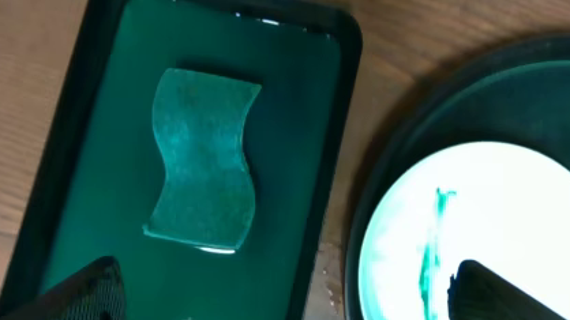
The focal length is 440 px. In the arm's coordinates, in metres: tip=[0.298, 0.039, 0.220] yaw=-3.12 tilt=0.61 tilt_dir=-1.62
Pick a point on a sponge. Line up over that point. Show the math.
Sponge: pixel (202, 158)
Where the gripper would land: (269, 221)
Error right in the image: about -0.045 m
Error up in the image: about 0.042 m
Image right, in the arm's axes = (cos(yaw), sin(yaw)) = (cos(-3.12), sin(-3.12)) = (-1.000, -0.022)
Image up, in the arm's axes = (-sin(yaw), cos(yaw)) = (0.022, -1.000)
Move = error right * image right + error up * image up = -0.045 * (-1.000, -0.022) + 0.042 * (0.022, -1.000) = (0.046, -0.041) m
Target = tip + move = (0.298, 0.039) + (0.046, -0.041) = (0.344, -0.002) m
Distance to move = sqrt(0.046^2 + (-0.041)^2) = 0.062 m
Lined up before the move (within 0.02 m)? 0.062 >= 0.02, so no
